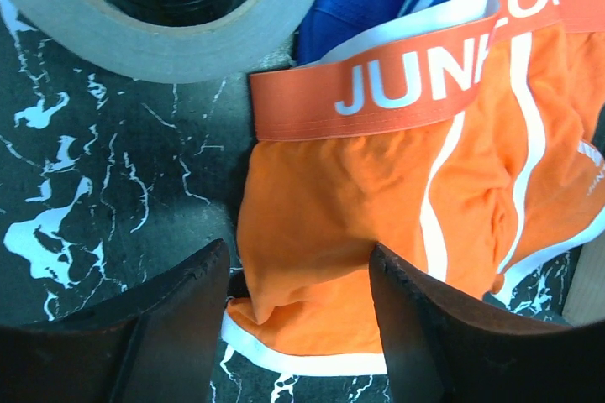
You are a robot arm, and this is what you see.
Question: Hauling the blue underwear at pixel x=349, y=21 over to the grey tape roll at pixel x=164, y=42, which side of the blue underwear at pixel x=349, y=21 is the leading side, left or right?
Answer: left

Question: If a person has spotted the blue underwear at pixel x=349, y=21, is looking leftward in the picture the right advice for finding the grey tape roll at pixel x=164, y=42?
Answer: yes

